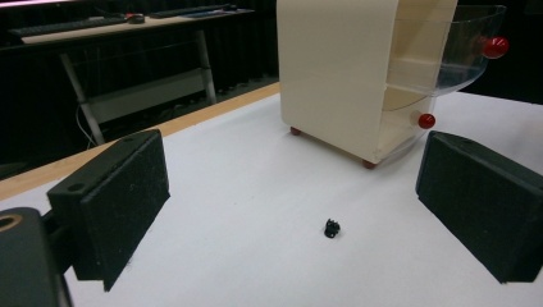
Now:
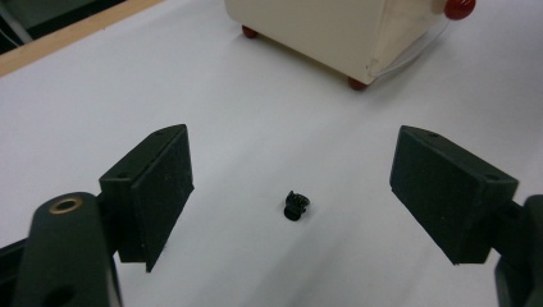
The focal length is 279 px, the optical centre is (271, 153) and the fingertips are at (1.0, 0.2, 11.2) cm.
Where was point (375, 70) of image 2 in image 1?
[380, 155]
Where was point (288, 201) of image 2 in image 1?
[327, 225]
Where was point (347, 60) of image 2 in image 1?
[361, 148]
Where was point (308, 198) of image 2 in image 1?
[339, 225]
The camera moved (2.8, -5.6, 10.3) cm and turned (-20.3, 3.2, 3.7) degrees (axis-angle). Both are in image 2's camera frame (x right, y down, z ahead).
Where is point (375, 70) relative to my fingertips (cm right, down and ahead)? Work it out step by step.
Same point in image 1: (380, 155)
Lens distortion: small
With the camera's turn undone = (380, 155) rotated by (20.3, -3.2, -3.7) degrees = (365, 46)
Shift in y = 46 - 70 = -24 px
Pixels from centre = 46 - 153 = -107 px
Depth = (focal length * move down - pixels from centre * move ahead) / shift = (279 * (-5.6) - (-107) * 10.3) / (-24) = (-1562.4 - (-1102.1)) / (-24) = -460.3 / (-24) = 19.2 cm
Right of the camera = (x - centre x) * depth / focal length = (375 - 271) * 19.2 / 279 = 7.2 cm
Down from the camera = (y - centre y) * depth / focal length = (70 - 153) * 19.2 / 279 = -5.7 cm
Offset = (right, down, depth) - fingertips = (7.2, -5.7, 19.2) - (1.0, 0.2, 11.2) = (6.2, -5.9, 8.0) cm
Between the fingers? no
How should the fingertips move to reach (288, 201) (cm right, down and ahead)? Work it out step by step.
Same point in image 1: (327, 225)
Lens distortion: small
With the camera's turn undone = (327, 225) rotated by (20.3, -3.2, -3.7) degrees = (311, 121)
Shift in y = 121 - 201 = -80 px
Pixels from centre = 121 - 153 = -32 px
Depth = (focal length * move down - pixels from centre * move ahead) / shift = (279 * (-5.6) - (-32) * 10.3) / (-80) = (-1562.4 - (-329.6)) / (-80) = -1232.8 / (-80) = 15.4 cm
Right of the camera = (x - centre x) * depth / focal length = (288 - 271) * 15.4 / 279 = 0.9 cm
Down from the camera = (y - centre y) * depth / focal length = (201 - 153) * 15.4 / 279 = 2.6 cm
Offset = (right, down, depth) - fingertips = (0.9, 2.6, 15.4) - (1.0, 0.2, 11.2) = (-0.1, 2.4, 4.2) cm
Between the fingers? no
